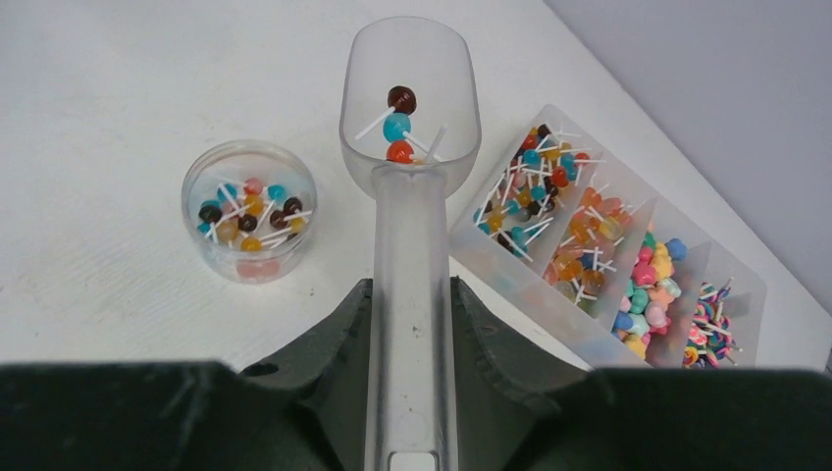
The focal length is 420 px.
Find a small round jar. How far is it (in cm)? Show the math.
Location: (237, 161)
Edge pixels: (249, 140), (249, 283)
Span in the image = 283 - 140 = 143 px
True span ≈ 10.4 cm
Distance = focal length * true span / span in the image = 420 * 10.4 / 143 = 30.5 cm
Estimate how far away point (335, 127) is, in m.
0.380
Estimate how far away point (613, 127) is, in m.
0.515
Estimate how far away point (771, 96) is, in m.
0.444
